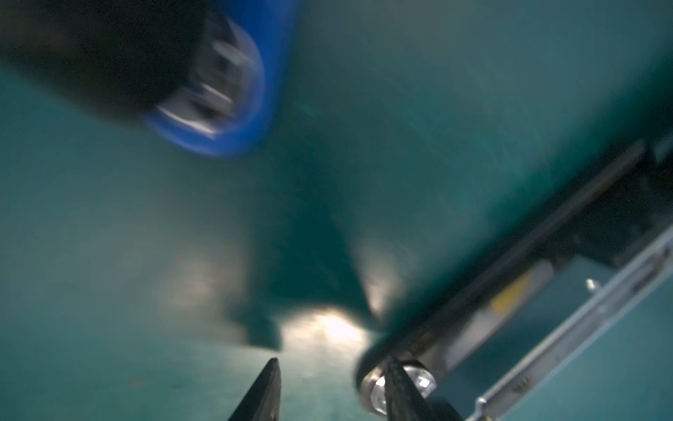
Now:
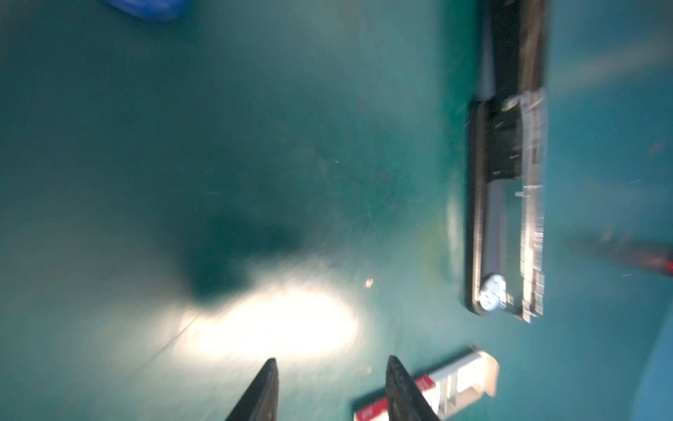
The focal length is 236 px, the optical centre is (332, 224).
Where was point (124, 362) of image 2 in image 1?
out of view
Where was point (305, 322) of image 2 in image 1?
out of view
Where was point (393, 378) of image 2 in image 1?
on the gripper
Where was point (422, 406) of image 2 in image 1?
on the gripper
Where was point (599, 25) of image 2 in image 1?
out of view
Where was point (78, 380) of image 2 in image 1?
out of view
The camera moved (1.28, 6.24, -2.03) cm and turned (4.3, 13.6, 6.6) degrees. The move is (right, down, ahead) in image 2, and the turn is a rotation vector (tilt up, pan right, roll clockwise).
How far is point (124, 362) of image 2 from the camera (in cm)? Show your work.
Match in image 1: out of view, so can't triangulate
Estimated depth ≈ 10.9 cm
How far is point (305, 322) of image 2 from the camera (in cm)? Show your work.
Match in image 1: out of view, so can't triangulate
Estimated depth ≈ 14.2 cm
